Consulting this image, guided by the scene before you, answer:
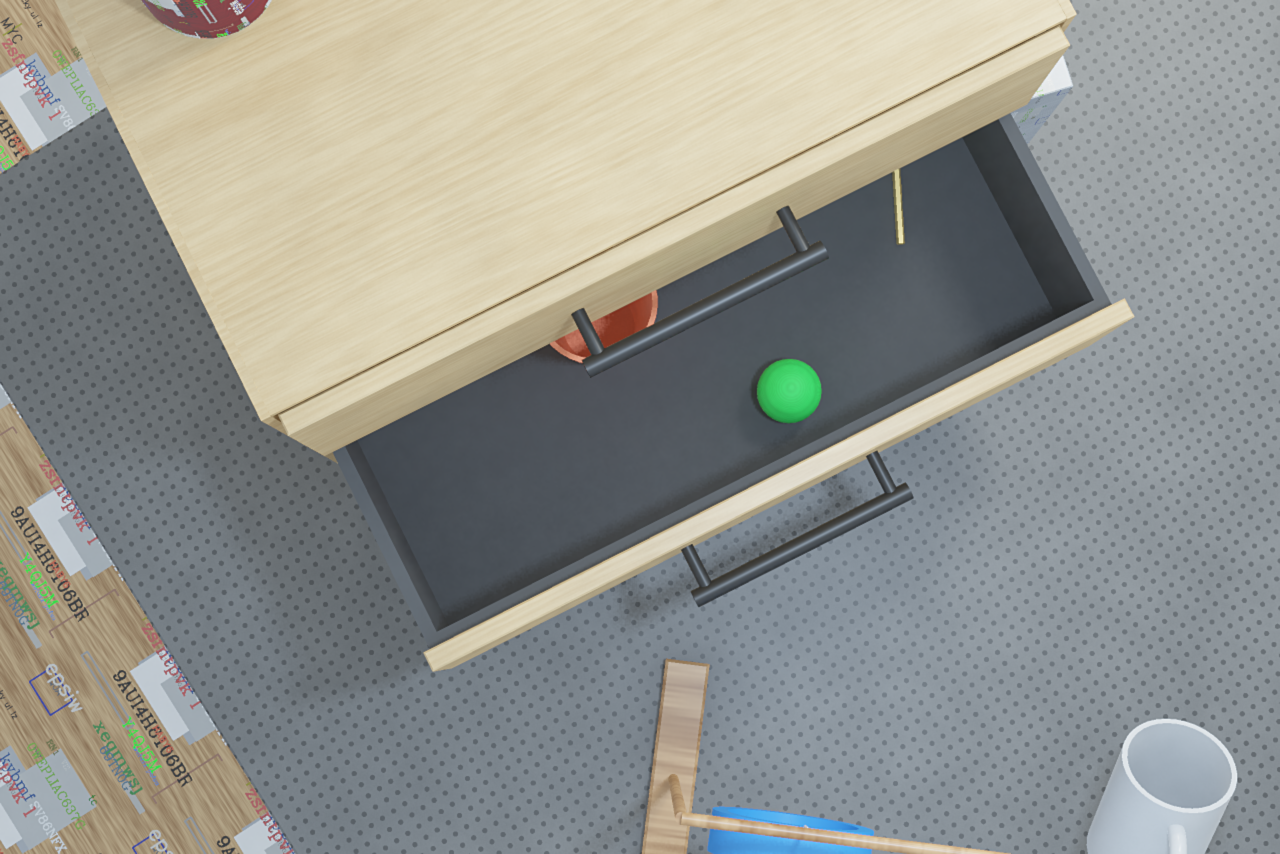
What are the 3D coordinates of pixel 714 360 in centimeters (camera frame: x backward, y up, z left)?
(-140.5, 4.2, -4.7)

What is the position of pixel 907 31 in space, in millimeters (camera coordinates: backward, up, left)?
(-1142, 202, -137)

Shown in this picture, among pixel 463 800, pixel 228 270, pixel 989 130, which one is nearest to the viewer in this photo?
pixel 228 270

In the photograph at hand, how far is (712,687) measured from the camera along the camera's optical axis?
153.3 centimetres

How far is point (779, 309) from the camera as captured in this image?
55.44 inches

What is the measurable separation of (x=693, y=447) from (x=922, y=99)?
331mm

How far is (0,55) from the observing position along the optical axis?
2536 mm

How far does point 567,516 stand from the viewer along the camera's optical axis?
1396mm

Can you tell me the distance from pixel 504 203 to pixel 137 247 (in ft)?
1.682

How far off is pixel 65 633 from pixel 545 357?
4.089 ft

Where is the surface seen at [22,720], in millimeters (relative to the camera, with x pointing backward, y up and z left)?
(-2467, -324, 682)

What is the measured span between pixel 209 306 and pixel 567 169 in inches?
7.63

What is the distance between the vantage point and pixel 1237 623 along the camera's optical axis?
153.7 centimetres

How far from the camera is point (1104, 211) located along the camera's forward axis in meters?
1.564

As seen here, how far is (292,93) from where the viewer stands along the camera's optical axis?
114.0cm

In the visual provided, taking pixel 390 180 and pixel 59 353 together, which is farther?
pixel 59 353

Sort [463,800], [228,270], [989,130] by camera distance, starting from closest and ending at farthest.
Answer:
[228,270] < [989,130] < [463,800]

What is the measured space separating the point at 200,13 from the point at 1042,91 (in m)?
0.553

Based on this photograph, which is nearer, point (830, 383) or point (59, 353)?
point (830, 383)

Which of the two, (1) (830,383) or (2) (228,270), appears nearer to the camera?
(2) (228,270)

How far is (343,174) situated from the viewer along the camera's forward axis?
1136mm

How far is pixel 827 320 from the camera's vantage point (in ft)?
4.618

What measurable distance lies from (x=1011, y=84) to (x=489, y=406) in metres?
0.403
